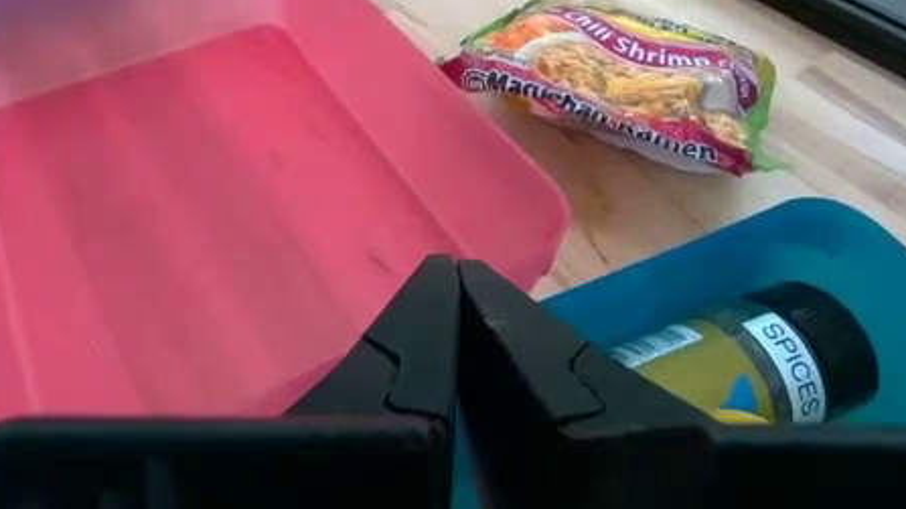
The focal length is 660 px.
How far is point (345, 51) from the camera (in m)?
0.319
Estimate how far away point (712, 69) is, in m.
0.288
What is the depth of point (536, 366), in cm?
6.8
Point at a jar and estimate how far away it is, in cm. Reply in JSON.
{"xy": [761, 357], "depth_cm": 19.4}
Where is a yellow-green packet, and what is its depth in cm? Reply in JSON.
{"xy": [619, 80], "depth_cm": 28.9}
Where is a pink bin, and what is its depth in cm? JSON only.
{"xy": [195, 191], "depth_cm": 30.2}
